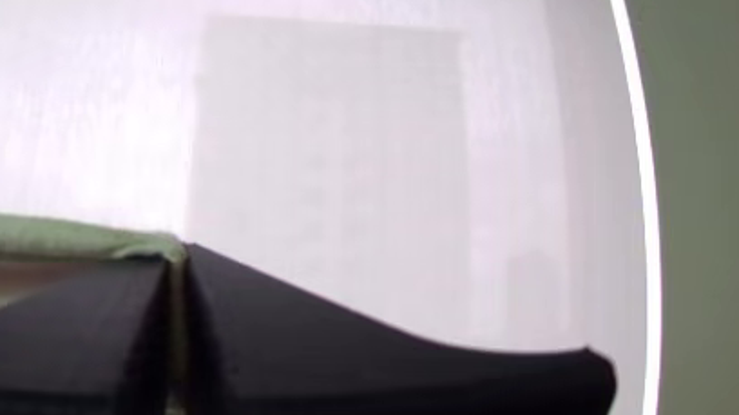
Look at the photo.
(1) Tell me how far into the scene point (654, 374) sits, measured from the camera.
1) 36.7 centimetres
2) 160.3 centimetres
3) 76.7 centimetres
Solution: 3
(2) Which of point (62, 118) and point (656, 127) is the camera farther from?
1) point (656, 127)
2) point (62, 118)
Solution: 1
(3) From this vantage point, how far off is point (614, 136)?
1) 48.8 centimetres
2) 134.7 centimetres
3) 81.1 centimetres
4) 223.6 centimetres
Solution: 3
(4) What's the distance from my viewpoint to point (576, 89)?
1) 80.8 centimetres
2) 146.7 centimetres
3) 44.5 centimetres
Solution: 1
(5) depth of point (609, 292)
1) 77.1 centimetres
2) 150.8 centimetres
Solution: 1
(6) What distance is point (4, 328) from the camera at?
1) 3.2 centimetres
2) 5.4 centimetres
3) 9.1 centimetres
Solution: 2
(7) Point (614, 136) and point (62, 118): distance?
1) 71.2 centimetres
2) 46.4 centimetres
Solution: 1
